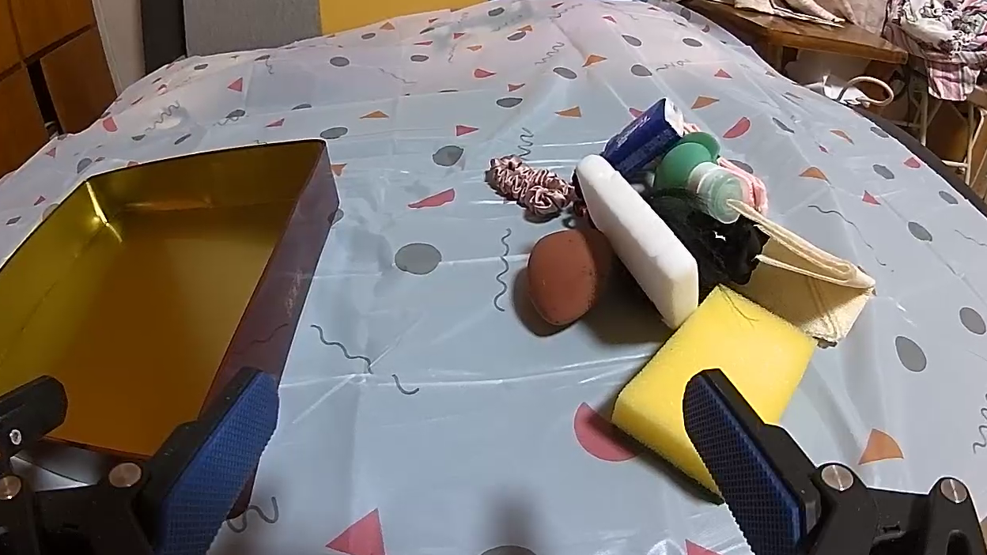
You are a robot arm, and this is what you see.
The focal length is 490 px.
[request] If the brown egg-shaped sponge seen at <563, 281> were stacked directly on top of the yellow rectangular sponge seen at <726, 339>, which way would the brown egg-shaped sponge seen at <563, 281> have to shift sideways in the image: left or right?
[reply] Right.
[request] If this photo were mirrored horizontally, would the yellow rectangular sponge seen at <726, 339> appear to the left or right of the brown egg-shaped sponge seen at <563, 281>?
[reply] Left.
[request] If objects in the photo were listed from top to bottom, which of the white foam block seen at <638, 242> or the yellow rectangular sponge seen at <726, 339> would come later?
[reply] The yellow rectangular sponge.
